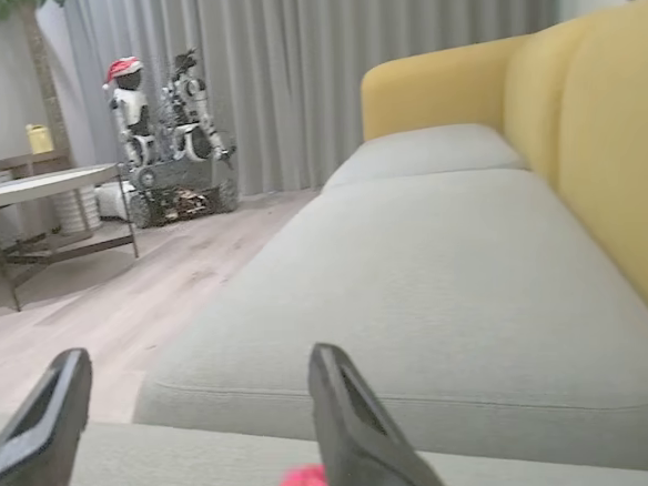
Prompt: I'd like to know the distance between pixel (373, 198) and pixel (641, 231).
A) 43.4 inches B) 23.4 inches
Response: B

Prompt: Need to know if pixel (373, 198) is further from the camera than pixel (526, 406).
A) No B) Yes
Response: B

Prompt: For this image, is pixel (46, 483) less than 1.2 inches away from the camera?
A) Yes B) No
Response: B

